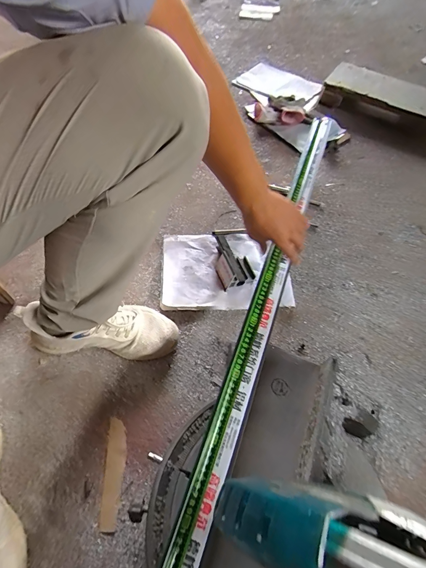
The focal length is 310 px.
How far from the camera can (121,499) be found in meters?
0.485

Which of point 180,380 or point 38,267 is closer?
point 180,380

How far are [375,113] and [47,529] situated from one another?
1.464 metres

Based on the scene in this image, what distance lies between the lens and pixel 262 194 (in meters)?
0.509

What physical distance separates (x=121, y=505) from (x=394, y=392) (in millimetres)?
528

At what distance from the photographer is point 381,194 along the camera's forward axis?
885 mm

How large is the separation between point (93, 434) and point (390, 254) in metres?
0.771

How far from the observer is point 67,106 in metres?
0.240

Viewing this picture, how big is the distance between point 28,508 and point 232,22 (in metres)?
2.100

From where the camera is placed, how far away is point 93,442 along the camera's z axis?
1.714 feet

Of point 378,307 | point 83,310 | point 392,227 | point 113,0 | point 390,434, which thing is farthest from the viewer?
point 392,227

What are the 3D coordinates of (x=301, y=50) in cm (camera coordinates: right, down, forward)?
(40.3, -106.6, 139.2)

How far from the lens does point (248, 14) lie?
1.730m

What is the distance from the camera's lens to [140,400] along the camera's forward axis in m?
0.563

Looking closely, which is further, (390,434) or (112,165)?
(390,434)

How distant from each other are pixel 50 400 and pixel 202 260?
1.377 ft

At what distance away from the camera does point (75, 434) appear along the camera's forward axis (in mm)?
527

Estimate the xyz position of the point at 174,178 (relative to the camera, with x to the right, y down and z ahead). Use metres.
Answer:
(-0.040, -0.108, 0.314)

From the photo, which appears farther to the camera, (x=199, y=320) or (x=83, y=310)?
(x=199, y=320)

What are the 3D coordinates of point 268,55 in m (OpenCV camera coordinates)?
(0.264, -1.093, 1.455)

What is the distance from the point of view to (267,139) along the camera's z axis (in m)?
1.012

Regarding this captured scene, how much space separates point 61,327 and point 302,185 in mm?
623

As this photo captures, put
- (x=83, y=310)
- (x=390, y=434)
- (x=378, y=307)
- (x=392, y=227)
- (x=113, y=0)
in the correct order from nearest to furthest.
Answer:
(x=113, y=0) < (x=83, y=310) < (x=390, y=434) < (x=378, y=307) < (x=392, y=227)
